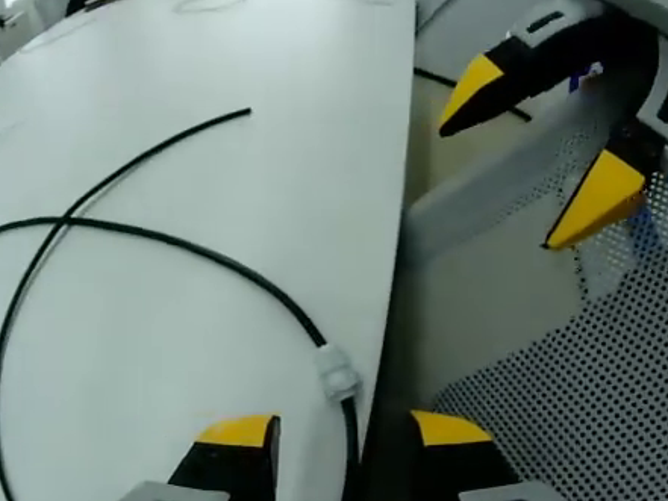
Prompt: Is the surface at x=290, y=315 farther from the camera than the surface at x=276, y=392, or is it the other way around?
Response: The surface at x=290, y=315

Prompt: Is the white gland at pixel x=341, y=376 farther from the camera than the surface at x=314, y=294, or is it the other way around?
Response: The surface at x=314, y=294

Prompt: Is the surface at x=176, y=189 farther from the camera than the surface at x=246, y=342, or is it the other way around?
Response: The surface at x=176, y=189

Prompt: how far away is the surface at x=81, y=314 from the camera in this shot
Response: Approximately 16.4 centimeters

